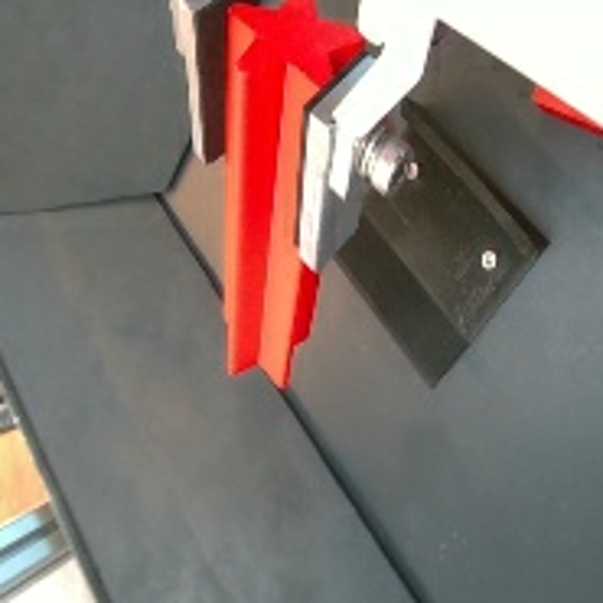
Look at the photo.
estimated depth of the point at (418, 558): 0.44 m
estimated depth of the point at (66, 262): 0.51 m
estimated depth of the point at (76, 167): 0.51 m
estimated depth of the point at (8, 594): 0.44 m
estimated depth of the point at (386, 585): 0.43 m
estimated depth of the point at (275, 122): 0.13 m
